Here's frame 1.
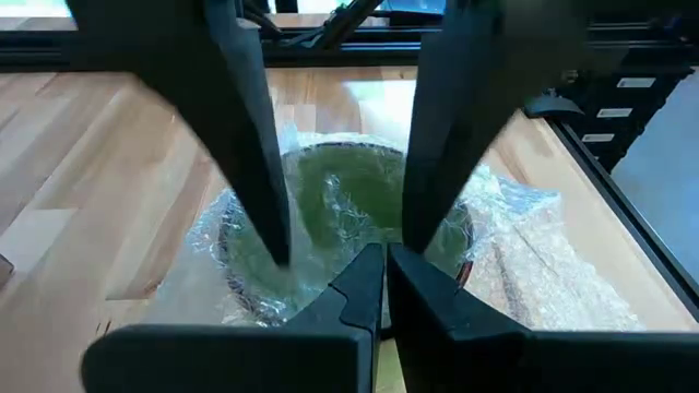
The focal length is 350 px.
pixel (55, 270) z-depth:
23.3 centimetres.
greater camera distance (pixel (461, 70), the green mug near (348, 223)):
The green mug near (348, 223).
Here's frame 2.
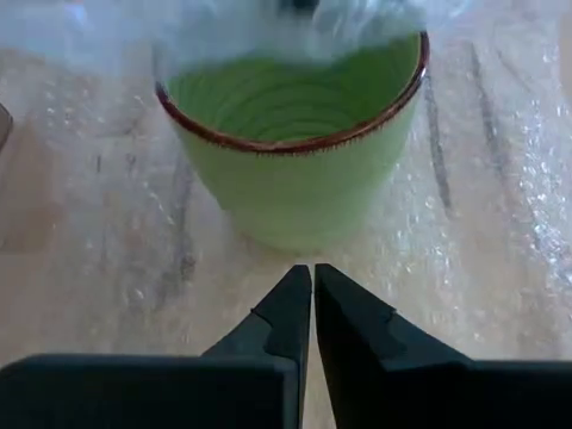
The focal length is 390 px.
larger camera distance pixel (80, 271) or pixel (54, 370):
Pixel (80, 271).
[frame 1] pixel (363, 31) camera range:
45.9 centimetres.
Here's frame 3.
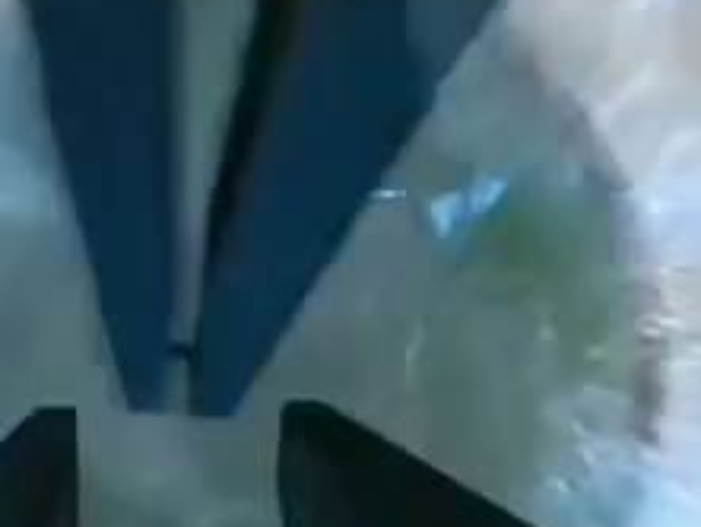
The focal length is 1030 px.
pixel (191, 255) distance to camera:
10.4 centimetres.
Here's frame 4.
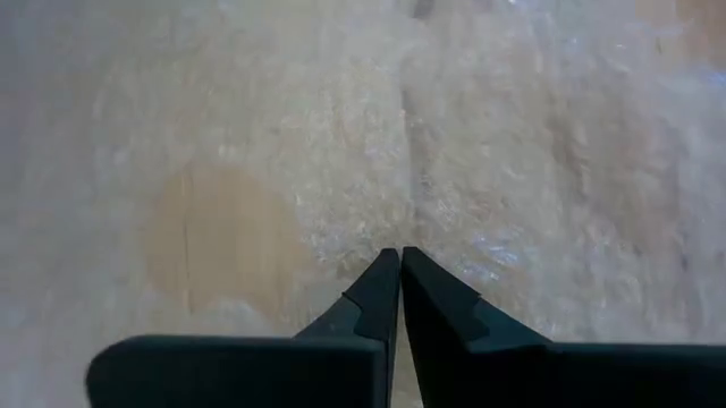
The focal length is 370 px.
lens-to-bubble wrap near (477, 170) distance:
11.4 centimetres.
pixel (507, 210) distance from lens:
11.2 centimetres.
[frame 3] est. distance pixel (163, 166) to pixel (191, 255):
1.2 centimetres.
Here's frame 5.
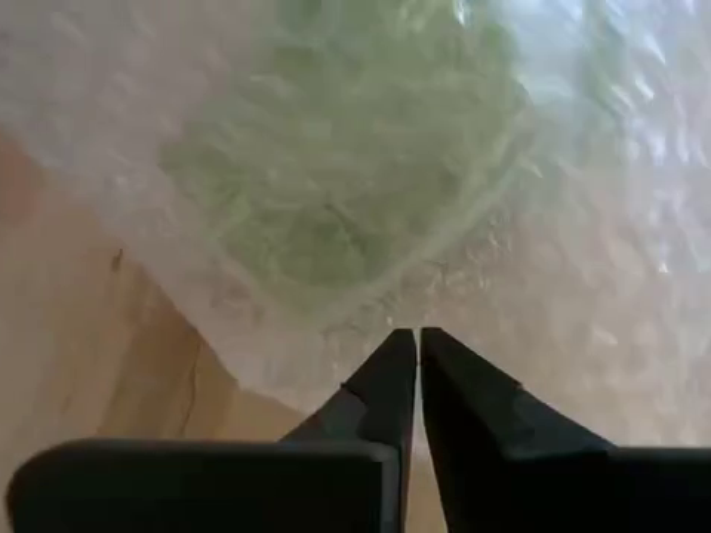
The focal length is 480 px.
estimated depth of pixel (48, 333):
16.7 centimetres.
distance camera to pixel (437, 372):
8.3 centimetres.
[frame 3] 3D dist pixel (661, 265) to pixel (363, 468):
14.7 centimetres.
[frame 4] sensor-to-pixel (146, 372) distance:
3.5 centimetres.
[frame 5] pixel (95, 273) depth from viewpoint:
17.9 centimetres.
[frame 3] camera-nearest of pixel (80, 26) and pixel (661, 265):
Pixel (80, 26).
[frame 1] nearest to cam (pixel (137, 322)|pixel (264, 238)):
Pixel (264, 238).
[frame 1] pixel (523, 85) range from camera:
8.9 centimetres.
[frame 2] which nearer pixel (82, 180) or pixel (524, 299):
Pixel (524, 299).
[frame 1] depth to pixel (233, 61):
7.9 centimetres.
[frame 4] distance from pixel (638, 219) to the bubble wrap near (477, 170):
4.9 centimetres.
